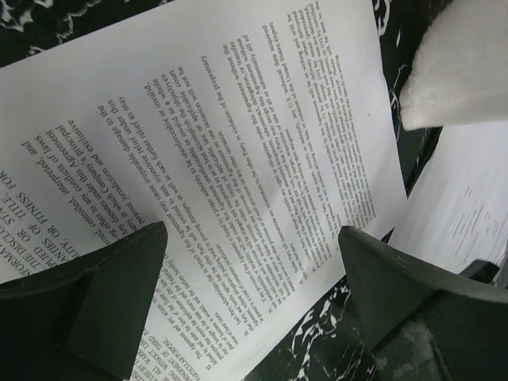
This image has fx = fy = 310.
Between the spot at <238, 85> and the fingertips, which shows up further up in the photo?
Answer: the spot at <238, 85>
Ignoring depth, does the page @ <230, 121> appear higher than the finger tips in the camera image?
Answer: yes
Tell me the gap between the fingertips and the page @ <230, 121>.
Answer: 0.06 m
